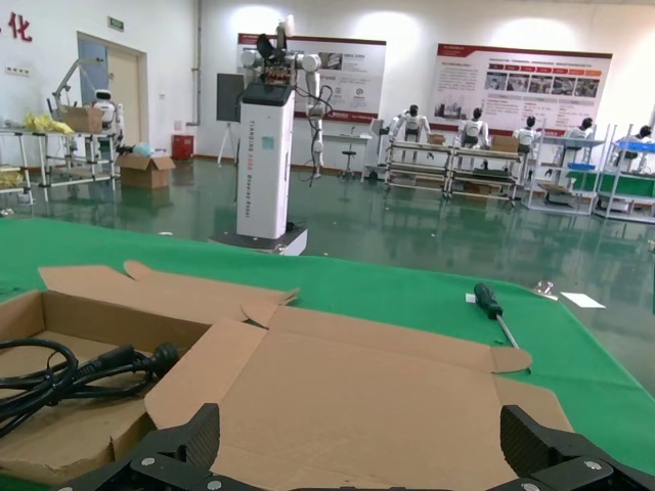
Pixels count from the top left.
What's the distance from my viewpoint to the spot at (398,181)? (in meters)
6.419 meters
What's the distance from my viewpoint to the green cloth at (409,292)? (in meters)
0.702 meters
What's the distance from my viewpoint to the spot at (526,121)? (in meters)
6.126 meters
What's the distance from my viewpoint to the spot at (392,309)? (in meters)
0.636 meters
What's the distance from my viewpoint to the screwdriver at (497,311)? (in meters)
0.630 meters
